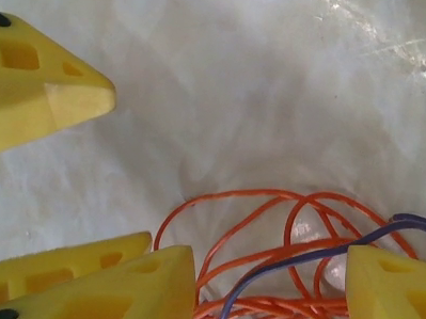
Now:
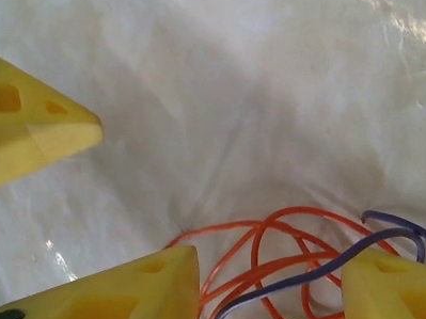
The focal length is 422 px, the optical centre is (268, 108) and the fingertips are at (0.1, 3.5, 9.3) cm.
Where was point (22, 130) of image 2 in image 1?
[38, 89]
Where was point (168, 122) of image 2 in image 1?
[177, 92]
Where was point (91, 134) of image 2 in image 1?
[104, 100]
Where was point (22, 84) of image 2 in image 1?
[41, 45]
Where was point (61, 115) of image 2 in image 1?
[77, 77]
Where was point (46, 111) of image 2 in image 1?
[63, 72]
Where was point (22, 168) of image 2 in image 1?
[32, 132]
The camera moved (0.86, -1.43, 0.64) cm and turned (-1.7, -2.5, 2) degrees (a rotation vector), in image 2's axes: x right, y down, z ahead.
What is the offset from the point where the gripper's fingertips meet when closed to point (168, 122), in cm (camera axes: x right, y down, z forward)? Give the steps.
In image 1: (177, 92)
Lens distortion: small
With the camera's turn undone = (177, 92) rotated by (1.7, 2.5, -2) degrees = (195, 82)
Shift in y = 82 - 122 = -40 px
Pixels from centre = 82 - 108 = -26 px
Depth = (focal length × move down - pixels from centre × move ahead) / shift = (422 × (-1.43) - (-26) × 0.64) / (-40) = (-603.46 - (-16.64)) / (-40) = -586.82 / (-40) = 14.7 cm
Right of the camera = (x - centre x) × depth / focal length = (168 - 268) × 14.7 / 422 = -3.5 cm
Down from the camera = (y - centre y) × depth / focal length = (122 - 108) × 14.7 / 422 = 0.5 cm
From the fingertips = (right, down, depth) - fingertips = (-3.5, 0.5, 14.7) - (0.1, 3.5, 9.3) = (-3.6, -3.0, 5.4) cm
Between the fingers? no
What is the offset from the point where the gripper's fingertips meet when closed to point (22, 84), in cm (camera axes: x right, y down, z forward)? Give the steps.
In image 1: (41, 45)
Lens distortion: small
With the camera's turn undone = (41, 45) rotated by (1.7, 2.5, -2) degrees = (61, 41)
Shift in y = 41 - 84 = -43 px
Pixels from centre = 41 - 108 = -67 px
Depth = (focal length × move down - pixels from centre × move ahead) / shift = (422 × (-1.43) - (-67) × 0.64) / (-43) = (-603.46 - (-42.88)) / (-43) = -560.58 / (-43) = 13.0 cm
Right of the camera = (x - centre x) × depth / focal length = (22 - 268) × 13.0 / 422 = -7.6 cm
Down from the camera = (y - centre y) × depth / focal length = (84 - 108) × 13.0 / 422 = -0.7 cm
From the fingertips = (right, down, depth) - fingertips = (-7.6, -0.7, 13.0) - (0.1, 3.5, 9.3) = (-7.7, -4.2, 3.7) cm
Between the fingers? no
